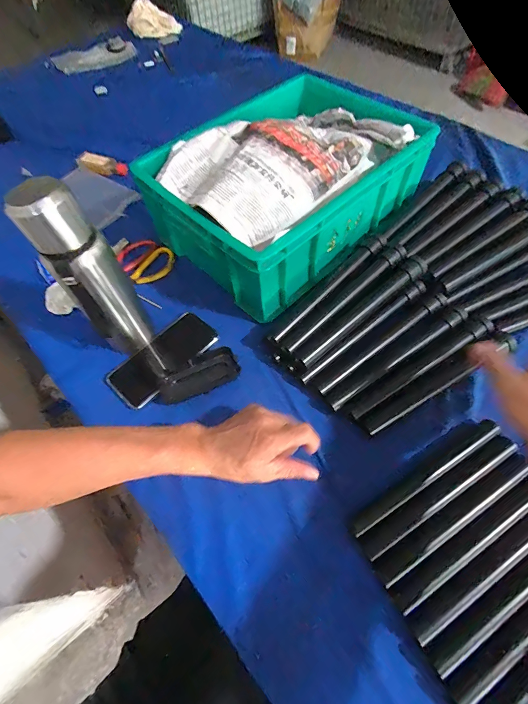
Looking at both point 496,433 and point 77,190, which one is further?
point 77,190

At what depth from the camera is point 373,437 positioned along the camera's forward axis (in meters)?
0.427

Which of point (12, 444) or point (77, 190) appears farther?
point (77, 190)

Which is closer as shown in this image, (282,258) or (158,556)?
(282,258)

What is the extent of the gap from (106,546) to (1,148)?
1126 millimetres

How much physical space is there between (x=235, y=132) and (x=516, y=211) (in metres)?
0.472

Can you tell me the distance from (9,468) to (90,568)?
34.13 inches

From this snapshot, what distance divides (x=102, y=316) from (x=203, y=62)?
101.6 centimetres

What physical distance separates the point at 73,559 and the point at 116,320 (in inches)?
34.53

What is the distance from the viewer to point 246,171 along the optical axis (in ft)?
1.589

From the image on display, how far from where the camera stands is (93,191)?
71.5 cm

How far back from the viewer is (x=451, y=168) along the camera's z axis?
624mm

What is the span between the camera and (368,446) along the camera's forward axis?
422mm

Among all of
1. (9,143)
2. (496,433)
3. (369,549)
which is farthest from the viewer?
(9,143)

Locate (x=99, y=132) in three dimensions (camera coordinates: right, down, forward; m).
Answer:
(-0.518, -0.690, 1.076)

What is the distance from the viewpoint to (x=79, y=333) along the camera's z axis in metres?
0.546

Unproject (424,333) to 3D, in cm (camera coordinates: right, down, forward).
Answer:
(23.1, -2.6, 49.1)

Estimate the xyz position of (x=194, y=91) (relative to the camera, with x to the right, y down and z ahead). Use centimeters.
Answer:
(-20.6, -77.4, 101.5)

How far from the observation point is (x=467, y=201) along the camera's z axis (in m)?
0.578

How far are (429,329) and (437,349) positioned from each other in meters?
0.034

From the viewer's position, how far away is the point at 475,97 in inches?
83.14

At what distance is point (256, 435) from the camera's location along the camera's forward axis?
367 millimetres

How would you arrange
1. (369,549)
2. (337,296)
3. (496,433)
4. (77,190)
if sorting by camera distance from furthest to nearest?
(77,190)
(337,296)
(496,433)
(369,549)
